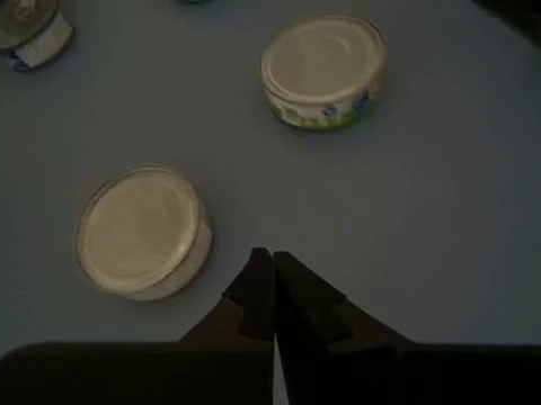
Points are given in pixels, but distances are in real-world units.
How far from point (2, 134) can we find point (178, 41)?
19.3 centimetres

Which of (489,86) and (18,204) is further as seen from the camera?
(18,204)

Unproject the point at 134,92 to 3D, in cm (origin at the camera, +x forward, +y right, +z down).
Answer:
(32.1, -12.3, -9.9)

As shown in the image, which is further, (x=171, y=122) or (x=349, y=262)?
(x=171, y=122)

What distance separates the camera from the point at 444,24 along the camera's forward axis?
0.286m

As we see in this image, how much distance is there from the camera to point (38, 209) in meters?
0.287

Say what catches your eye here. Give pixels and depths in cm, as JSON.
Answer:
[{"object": "silver-topped tin", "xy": [143, 230], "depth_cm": 22.1}]

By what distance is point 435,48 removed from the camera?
278 millimetres

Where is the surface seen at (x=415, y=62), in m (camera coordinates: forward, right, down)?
(0.277, 0.106, -0.104)

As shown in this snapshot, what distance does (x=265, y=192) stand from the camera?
0.254 metres

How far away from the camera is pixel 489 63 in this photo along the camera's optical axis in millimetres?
264

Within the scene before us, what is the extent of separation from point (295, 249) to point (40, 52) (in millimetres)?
332

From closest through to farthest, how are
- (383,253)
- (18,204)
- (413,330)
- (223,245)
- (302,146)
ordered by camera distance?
(413,330) < (383,253) < (223,245) < (302,146) < (18,204)

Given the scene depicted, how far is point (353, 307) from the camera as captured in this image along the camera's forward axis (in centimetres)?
7.2

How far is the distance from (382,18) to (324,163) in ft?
0.461

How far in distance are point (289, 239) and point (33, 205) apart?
0.712 feet

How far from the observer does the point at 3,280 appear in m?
0.265

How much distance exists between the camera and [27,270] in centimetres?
26.4
